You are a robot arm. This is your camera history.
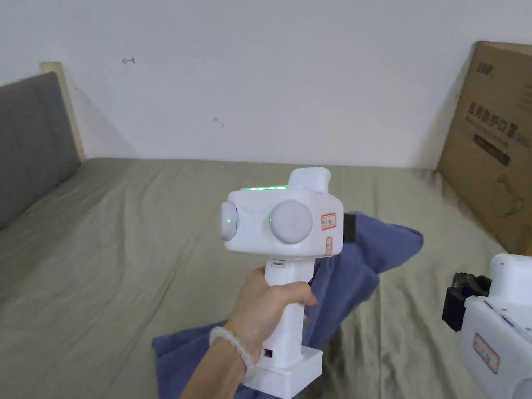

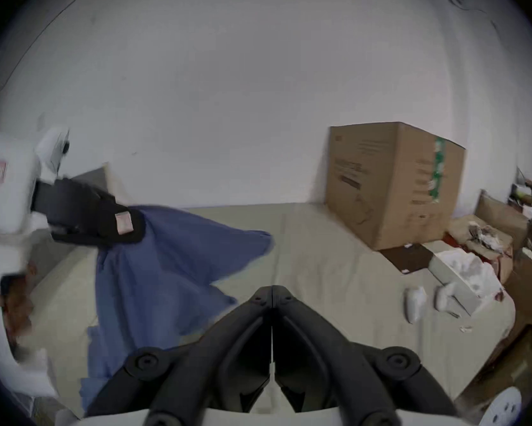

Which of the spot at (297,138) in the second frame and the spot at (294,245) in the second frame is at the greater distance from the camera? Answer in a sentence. Between the spot at (297,138) in the second frame and the spot at (294,245) in the second frame, the greater distance from the camera belongs to the spot at (297,138) in the second frame.
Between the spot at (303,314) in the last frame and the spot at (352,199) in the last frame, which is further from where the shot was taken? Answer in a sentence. For the spot at (352,199) in the last frame versus the spot at (303,314) in the last frame, the deeper object is the spot at (352,199) in the last frame.
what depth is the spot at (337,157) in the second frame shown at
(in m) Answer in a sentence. The range from the camera to the spot at (337,157) in the second frame shown is 0.957 metres.
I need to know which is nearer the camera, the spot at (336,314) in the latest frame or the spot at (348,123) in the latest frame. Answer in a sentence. Looking at the spot at (336,314) in the latest frame and the spot at (348,123) in the latest frame, what sits nearer the lens is the spot at (336,314) in the latest frame.
